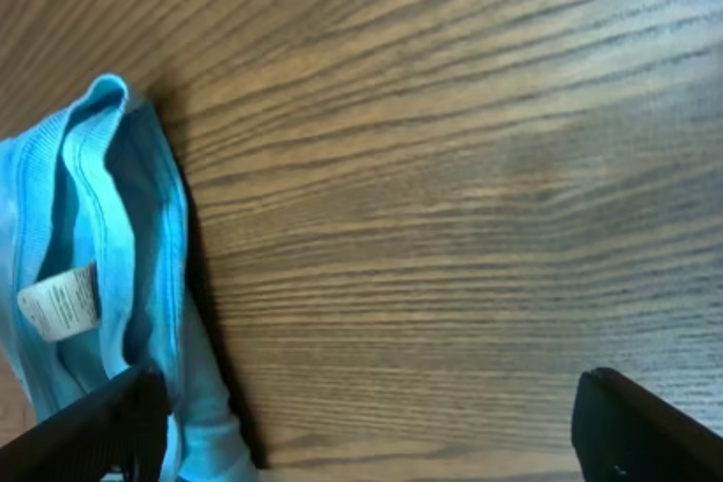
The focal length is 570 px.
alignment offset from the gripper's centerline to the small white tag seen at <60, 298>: 138 millimetres left; 78 millimetres down
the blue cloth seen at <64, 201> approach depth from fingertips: 155 millimetres
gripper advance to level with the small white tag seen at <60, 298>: 135 millimetres
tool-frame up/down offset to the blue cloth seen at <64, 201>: 40 millimetres down
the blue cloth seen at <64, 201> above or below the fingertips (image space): above
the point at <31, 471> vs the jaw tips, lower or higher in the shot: lower
